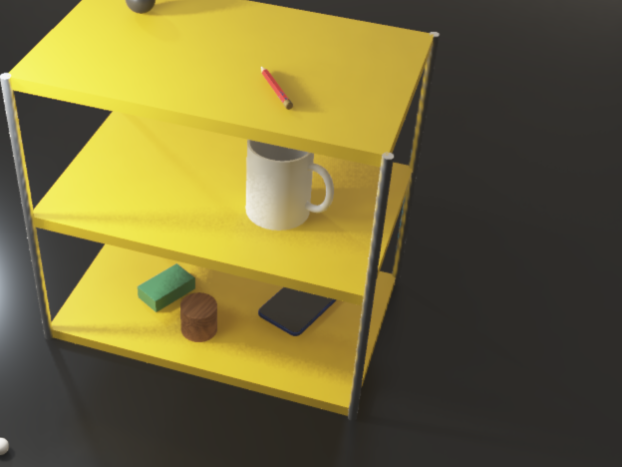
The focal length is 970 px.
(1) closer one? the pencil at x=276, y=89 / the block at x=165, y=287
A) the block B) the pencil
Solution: B
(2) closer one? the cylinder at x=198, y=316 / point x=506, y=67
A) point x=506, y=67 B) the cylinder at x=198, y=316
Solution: B
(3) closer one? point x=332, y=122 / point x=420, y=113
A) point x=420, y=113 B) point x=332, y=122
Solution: B
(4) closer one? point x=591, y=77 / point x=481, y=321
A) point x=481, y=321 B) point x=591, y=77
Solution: A
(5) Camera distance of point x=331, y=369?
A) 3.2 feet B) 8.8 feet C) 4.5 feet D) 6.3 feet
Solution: C
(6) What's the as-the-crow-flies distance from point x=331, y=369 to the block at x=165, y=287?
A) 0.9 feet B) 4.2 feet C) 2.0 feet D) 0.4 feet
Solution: A
